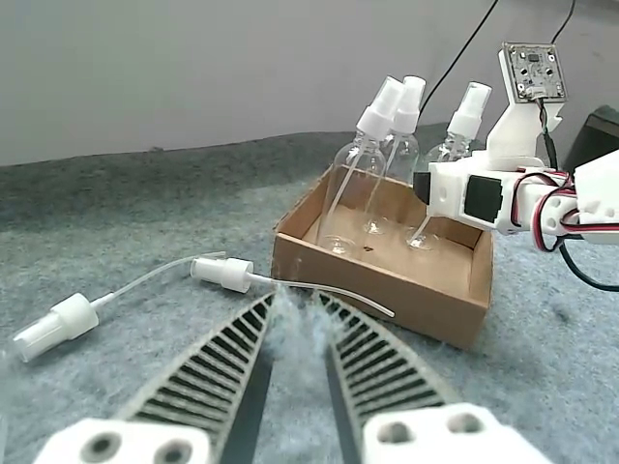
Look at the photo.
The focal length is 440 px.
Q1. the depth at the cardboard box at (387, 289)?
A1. 29.7 cm

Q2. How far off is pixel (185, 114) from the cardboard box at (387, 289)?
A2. 31.6 cm

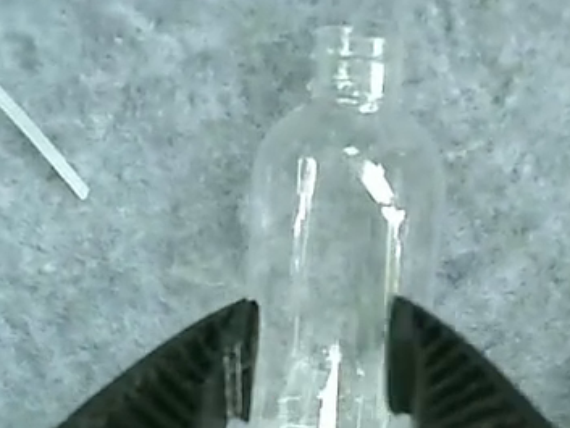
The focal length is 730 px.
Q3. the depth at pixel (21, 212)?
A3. 17.9 cm

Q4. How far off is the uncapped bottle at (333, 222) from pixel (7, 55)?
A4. 8.1 cm

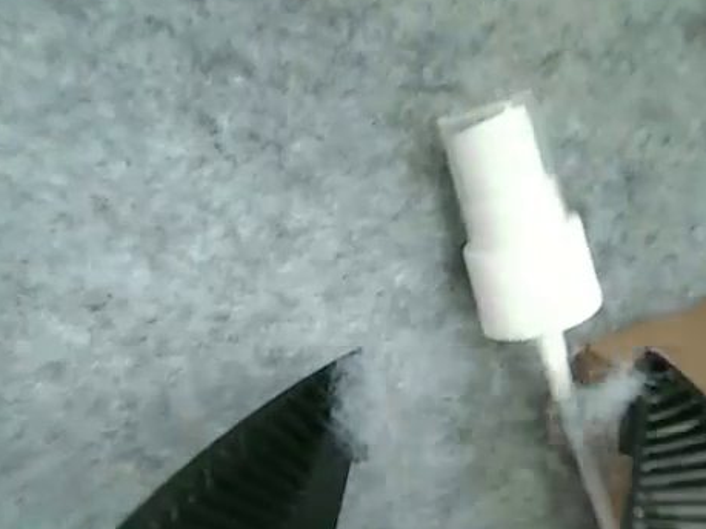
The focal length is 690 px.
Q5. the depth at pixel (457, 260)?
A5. 13.7 cm

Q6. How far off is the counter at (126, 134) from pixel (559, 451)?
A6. 11.1 cm

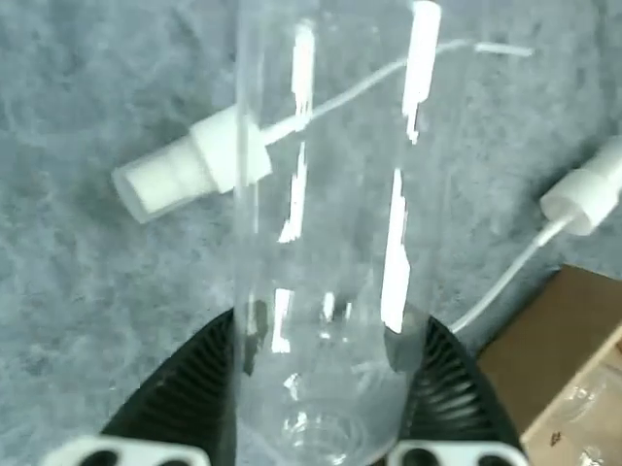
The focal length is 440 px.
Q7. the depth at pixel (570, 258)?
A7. 20.9 cm

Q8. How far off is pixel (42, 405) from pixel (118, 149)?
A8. 8.8 cm

